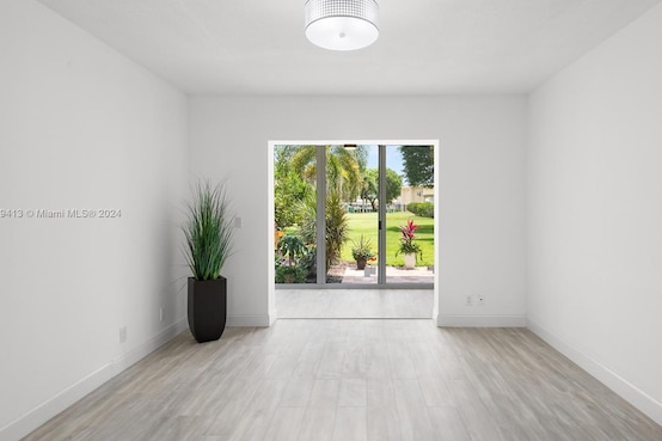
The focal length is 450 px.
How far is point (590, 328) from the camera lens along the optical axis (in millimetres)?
3551

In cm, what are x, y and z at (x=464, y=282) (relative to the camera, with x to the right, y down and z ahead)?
(151, 70, 500)

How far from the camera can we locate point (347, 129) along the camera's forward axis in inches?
198

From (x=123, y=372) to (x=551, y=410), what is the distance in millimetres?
3252

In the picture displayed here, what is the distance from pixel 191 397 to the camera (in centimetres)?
322

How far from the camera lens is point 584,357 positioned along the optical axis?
11.9ft

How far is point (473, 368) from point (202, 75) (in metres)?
3.64

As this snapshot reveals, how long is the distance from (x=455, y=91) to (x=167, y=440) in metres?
4.13

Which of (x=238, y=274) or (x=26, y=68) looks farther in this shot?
(x=238, y=274)

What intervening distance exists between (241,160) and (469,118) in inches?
103

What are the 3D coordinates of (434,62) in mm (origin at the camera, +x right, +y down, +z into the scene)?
(908, -1382, 3850)

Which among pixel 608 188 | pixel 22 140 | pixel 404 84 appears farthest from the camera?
pixel 404 84

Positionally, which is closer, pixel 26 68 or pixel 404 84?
pixel 26 68

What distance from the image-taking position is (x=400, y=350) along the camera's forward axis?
4.18 metres

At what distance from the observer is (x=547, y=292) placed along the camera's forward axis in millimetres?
4400

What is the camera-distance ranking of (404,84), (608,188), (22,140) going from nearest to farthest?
(22,140)
(608,188)
(404,84)

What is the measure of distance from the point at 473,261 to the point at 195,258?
2.99m

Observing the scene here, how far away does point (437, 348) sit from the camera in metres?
4.24

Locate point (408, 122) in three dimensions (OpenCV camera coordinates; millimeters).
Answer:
(876, -1110, 4997)

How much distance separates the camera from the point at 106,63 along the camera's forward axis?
354 centimetres

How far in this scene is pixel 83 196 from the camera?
129 inches

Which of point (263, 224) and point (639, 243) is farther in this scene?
point (263, 224)

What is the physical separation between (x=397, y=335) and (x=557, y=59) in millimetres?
3033
